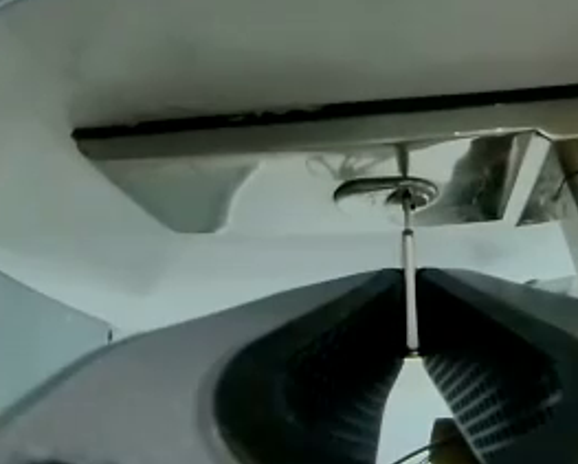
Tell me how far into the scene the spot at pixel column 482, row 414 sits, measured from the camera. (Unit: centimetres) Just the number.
8.8

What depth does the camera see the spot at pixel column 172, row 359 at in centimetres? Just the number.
8.0

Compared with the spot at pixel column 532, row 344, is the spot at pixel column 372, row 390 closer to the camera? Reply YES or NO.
NO.

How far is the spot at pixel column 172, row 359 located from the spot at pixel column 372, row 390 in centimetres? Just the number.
6.2

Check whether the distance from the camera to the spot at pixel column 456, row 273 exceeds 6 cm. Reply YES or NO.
YES.

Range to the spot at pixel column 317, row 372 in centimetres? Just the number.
8.3

